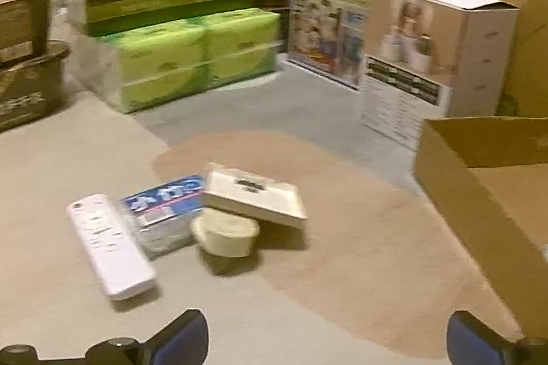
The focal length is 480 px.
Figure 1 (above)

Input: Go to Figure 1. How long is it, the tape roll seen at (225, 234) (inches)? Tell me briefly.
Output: About 2.0 inches.
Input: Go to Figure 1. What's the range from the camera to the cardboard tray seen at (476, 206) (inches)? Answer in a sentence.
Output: I'd estimate 15.3 inches.
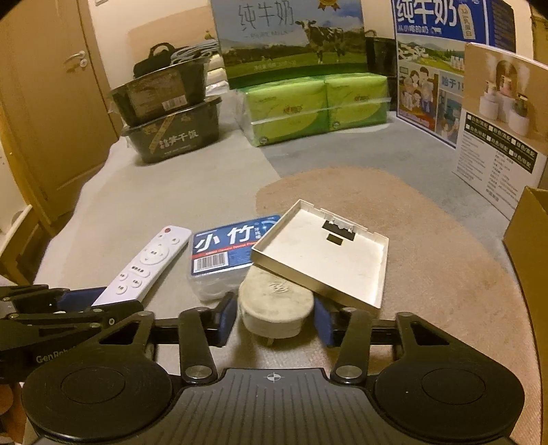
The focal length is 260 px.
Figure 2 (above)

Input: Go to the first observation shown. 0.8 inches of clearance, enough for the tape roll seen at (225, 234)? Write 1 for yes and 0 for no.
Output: 0
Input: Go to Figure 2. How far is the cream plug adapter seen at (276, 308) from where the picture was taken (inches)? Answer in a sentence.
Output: The camera is 5.5 inches from the cream plug adapter seen at (276, 308).
